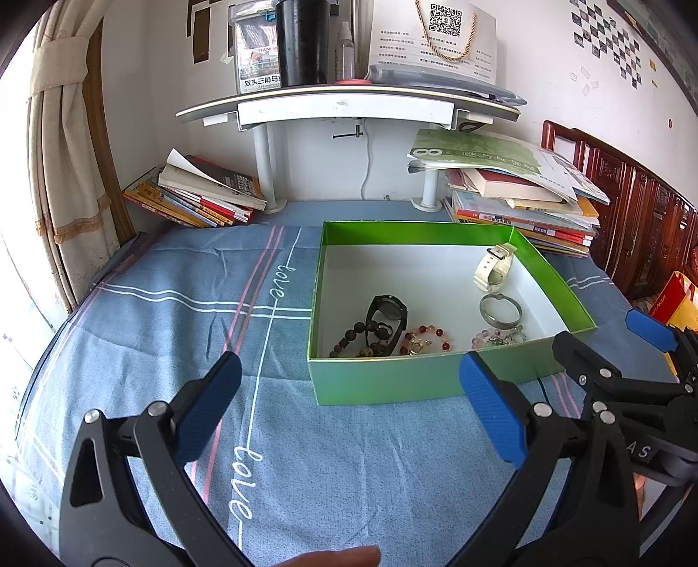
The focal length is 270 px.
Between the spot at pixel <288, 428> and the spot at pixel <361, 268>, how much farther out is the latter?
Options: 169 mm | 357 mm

169 mm

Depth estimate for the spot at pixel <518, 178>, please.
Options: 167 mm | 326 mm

326 mm

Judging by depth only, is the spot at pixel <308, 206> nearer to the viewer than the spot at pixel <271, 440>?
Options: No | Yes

No

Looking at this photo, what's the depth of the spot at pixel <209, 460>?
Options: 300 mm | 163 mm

163 mm

